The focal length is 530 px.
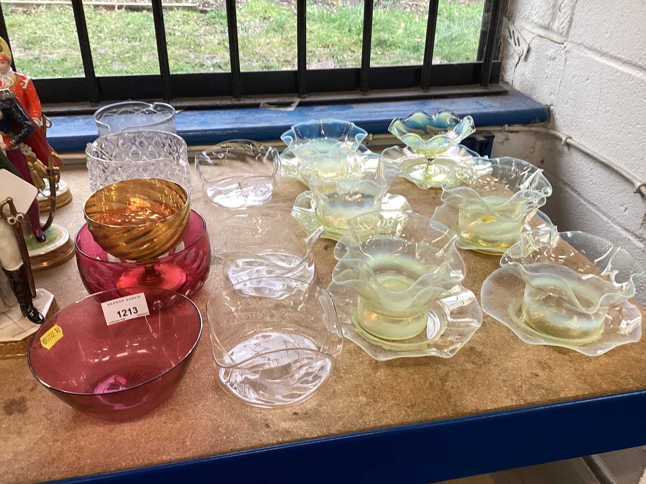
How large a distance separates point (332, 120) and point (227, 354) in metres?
0.75

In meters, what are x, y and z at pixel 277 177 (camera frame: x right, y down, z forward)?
(-0.10, -0.14, 1.20)

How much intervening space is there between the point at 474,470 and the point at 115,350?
492 millimetres

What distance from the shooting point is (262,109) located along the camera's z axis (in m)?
1.61

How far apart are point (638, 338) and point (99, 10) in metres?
1.57

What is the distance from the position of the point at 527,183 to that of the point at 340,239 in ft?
1.45

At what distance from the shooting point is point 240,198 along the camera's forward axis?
1120mm

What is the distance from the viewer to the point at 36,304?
0.74 meters

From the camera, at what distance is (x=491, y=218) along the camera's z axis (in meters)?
0.95

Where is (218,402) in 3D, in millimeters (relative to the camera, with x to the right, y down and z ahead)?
(-124, 191, 636)

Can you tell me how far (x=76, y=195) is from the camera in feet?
3.63

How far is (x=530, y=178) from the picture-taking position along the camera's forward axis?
3.45ft

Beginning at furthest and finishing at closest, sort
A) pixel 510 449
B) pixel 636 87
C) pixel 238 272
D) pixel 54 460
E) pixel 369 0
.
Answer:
pixel 369 0 → pixel 636 87 → pixel 238 272 → pixel 510 449 → pixel 54 460

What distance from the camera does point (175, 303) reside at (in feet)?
2.35

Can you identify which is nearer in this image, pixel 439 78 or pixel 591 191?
pixel 591 191

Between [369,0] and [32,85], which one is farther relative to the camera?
[369,0]

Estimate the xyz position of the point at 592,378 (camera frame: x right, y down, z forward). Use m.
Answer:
(0.34, 0.17, 0.67)

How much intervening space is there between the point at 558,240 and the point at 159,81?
1.23m

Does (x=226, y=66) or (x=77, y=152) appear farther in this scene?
(x=226, y=66)

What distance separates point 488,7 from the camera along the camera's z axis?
66.9 inches

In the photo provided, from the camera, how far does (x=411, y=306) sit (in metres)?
0.70

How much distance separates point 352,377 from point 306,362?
68 millimetres

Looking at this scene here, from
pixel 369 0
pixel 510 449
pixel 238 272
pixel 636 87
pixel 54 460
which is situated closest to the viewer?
pixel 54 460
